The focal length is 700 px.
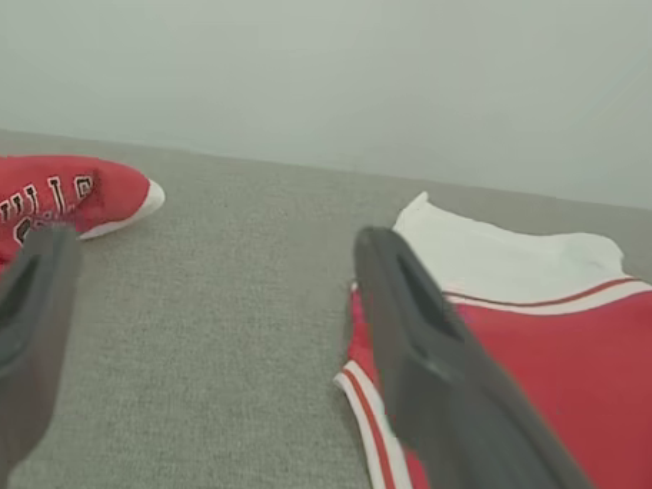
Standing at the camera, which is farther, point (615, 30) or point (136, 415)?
point (615, 30)

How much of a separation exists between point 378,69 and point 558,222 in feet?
0.788

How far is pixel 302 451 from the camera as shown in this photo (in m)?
0.270

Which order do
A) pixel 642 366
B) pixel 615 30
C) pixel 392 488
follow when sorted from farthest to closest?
1. pixel 615 30
2. pixel 642 366
3. pixel 392 488

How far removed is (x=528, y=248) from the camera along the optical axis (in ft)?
1.435

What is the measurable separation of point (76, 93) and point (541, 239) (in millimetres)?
419

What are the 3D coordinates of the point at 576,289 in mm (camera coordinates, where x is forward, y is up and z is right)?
(397, -22, 127)

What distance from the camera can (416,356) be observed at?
0.088 m

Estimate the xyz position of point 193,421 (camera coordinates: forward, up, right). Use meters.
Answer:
(0.269, -0.067, -0.051)

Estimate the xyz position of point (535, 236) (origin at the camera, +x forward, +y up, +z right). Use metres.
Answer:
(0.464, 0.006, 0.125)

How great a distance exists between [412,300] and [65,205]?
0.253 meters

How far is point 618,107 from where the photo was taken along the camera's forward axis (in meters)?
0.717

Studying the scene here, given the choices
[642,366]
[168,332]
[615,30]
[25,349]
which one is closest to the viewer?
[25,349]

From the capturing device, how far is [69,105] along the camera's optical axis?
2.054 feet

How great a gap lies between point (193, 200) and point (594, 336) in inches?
8.58

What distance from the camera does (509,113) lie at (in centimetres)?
70.3

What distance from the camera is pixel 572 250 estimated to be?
0.437m

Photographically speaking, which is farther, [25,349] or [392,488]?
[392,488]

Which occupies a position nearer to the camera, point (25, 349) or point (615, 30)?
point (25, 349)

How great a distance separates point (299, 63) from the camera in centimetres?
64.1

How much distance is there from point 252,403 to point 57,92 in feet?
1.478

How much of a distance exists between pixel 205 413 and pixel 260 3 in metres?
0.435

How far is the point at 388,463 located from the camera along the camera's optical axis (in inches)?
10.61
